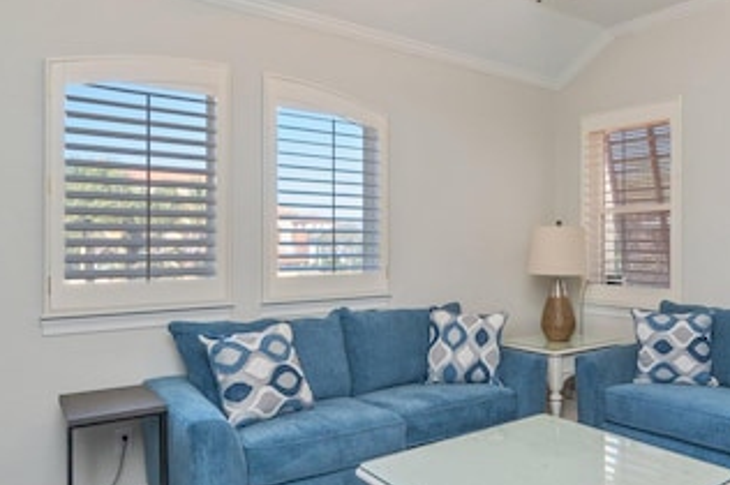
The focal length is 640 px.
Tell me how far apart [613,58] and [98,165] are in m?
3.29

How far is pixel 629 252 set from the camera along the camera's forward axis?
14.0 feet

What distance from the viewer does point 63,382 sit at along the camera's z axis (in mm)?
3210

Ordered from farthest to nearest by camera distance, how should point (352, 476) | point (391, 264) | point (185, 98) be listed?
point (391, 264)
point (185, 98)
point (352, 476)

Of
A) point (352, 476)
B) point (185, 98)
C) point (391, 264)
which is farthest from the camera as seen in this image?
point (391, 264)

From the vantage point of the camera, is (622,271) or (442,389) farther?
(622,271)

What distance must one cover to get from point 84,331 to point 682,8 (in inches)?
150

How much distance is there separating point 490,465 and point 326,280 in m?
1.81

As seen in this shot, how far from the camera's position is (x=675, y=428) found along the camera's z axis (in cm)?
298

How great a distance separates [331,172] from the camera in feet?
12.8

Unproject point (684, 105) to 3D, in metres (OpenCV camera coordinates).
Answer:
(2.07, -0.89, 3.84)

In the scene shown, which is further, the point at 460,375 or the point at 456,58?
the point at 456,58

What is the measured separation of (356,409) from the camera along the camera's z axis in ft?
10.4

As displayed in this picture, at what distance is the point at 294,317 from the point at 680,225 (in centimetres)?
246

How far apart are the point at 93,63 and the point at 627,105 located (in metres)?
3.17

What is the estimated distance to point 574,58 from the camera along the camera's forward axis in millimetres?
4620

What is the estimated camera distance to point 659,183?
13.3 ft

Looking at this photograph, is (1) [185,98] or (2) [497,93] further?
(2) [497,93]

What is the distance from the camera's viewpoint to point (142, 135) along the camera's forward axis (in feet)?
11.0

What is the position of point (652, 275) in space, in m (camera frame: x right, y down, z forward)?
(1.97, 0.23, 4.09)

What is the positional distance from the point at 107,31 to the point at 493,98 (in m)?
2.41

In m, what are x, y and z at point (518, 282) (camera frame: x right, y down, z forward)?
(1.16, 0.30, 4.63)

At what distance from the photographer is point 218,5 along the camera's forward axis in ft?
11.7
